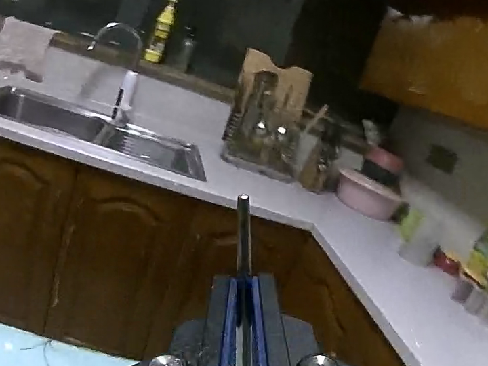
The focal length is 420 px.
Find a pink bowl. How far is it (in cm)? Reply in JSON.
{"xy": [358, 192], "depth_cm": 160.3}
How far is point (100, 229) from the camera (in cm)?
117.7
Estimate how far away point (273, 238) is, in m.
1.277
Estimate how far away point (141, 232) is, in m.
1.201
